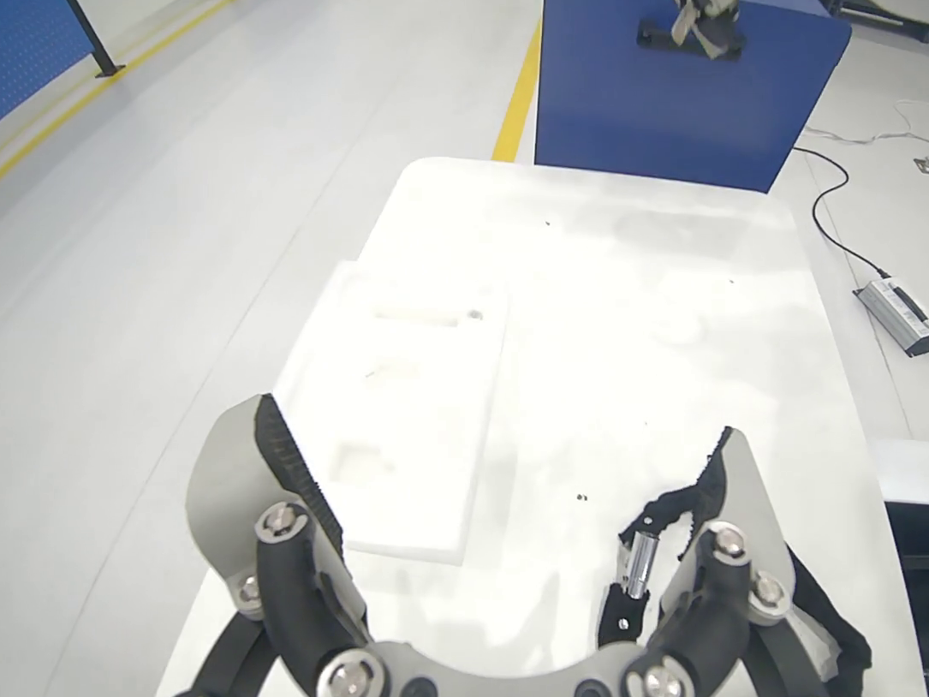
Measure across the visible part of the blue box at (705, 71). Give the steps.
True size ≈ 40.3 cm
Edge pixels: (540, 51), (824, 86)
Apparent size = sqrt((824 - 540)^2 + (86 - 51)^2) = 286 px
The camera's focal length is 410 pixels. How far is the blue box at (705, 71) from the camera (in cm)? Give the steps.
Depth = focal length * true size / apparent size = 410 * 40.3 / 286 = 57.8 cm
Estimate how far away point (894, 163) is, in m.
1.775
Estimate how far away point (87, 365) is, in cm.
117.1
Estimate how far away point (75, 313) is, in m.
1.276
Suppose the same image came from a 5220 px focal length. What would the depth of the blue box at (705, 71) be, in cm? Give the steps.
Depth = focal length * true size / apparent size = 5220 * 40.3 / 286 = 735.5 cm
